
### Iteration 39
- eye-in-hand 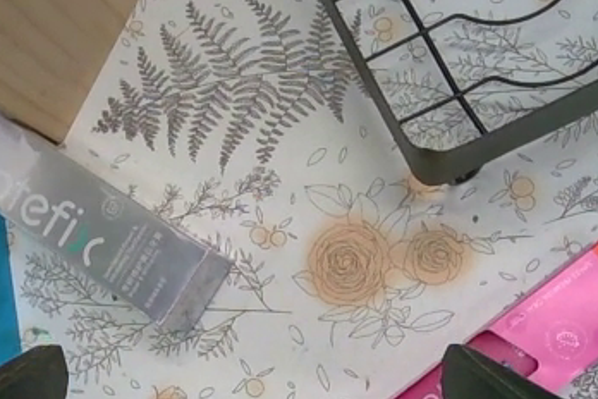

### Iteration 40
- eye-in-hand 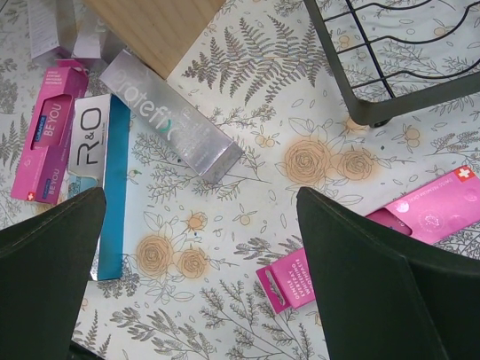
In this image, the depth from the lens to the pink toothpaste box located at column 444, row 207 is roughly 24.0 centimetres.
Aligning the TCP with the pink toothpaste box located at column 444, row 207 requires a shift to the right.
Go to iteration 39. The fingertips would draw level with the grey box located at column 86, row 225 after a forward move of 15.0 centimetres.
